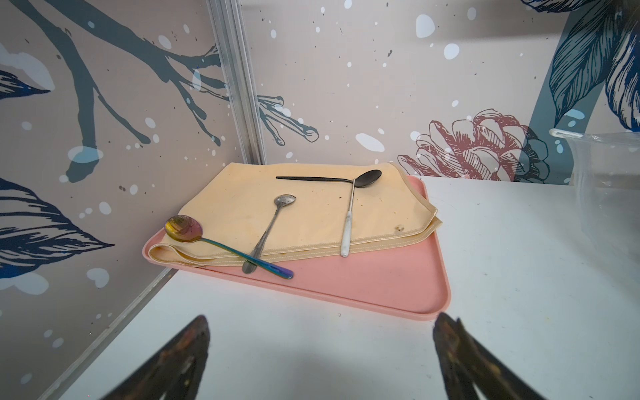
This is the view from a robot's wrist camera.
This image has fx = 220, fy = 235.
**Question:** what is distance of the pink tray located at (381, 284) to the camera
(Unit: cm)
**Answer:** approximately 24.1 cm

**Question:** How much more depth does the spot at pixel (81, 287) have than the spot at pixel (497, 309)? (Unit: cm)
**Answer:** approximately 3.7 cm

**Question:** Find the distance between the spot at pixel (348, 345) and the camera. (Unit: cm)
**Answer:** approximately 19.6 cm

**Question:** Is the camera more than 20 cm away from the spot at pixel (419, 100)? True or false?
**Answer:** true

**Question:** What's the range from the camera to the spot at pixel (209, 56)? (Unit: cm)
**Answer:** approximately 41.0 cm

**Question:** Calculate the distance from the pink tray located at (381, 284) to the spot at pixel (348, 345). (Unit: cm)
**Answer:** approximately 7.0 cm

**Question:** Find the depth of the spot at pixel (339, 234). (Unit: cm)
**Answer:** approximately 30.5 cm

